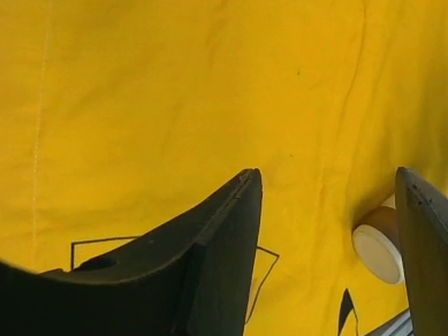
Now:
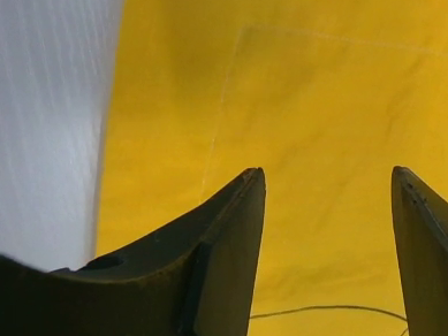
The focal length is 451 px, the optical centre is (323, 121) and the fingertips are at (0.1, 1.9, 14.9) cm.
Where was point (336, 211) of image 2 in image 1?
[176, 134]
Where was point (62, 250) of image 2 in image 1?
out of view
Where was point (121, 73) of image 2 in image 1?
out of view
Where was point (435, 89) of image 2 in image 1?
[247, 25]
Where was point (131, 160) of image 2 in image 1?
out of view
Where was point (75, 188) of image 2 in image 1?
out of view
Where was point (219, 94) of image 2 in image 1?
[44, 16]
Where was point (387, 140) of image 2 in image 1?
[212, 69]
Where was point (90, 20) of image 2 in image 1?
out of view
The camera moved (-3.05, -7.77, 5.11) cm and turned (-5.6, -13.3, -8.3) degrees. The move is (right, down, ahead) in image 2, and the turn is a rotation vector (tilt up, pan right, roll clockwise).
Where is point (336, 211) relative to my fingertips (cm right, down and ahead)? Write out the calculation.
Match in image 1: (176, 134)
Lens distortion: small
With the camera's turn undone = (176, 134) rotated by (5.6, 13.3, 8.3) degrees = (288, 77)
Parallax in y = 77 - 211 = -134 px
Pixels from centre = 77 - 121 = -44 px
Depth = (focal length × move down - pixels from centre × move ahead) / parallax = (451 × (-7.77) - (-44) × 5.11) / (-134) = (-3504.27 - (-224.84)) / (-134) = -3279.43 / (-134) = 24.5 cm
Right of the camera = (x - centre x) × depth / focal length = (336 - 323) × 24.5 / 451 = 0.7 cm
Down from the camera = (y - centre y) × depth / focal length = (211 - 121) × 24.5 / 451 = 4.9 cm
Offset = (right, down, depth) - fingertips = (0.7, 4.9, 24.5) - (0.1, 1.9, 14.9) = (0.6, 3.0, 9.6) cm
Would closing now pinch that exact spot? no
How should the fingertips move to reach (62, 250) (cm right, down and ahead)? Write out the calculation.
Match in image 1: out of view, so can't triangulate
Estimated depth ≈ 17.7 cm
Right of the camera ≈ -10.4 cm
Down from the camera ≈ 5.1 cm
Offset = (right, down, depth) - fingertips = (-10.4, 5.1, 17.7) - (0.1, 1.9, 14.9) = (-10.5, 3.2, 2.8) cm
Would closing now pinch that exact spot? no
